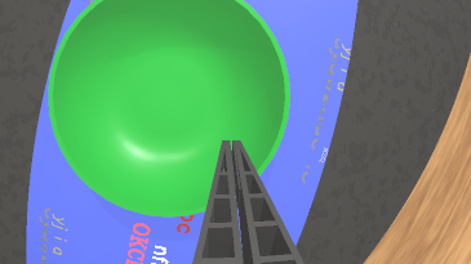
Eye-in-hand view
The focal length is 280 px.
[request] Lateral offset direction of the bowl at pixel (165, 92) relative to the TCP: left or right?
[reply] Left, that's it.
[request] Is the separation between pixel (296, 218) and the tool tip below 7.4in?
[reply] yes
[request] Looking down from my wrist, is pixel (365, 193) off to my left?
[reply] no
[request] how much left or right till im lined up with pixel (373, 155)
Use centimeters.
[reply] Just about 12.1cm right.
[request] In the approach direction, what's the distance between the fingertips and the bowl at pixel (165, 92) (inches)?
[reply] Estimated 2.0in.
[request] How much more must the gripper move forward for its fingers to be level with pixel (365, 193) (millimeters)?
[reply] Roughly 38mm ahead of the tips.
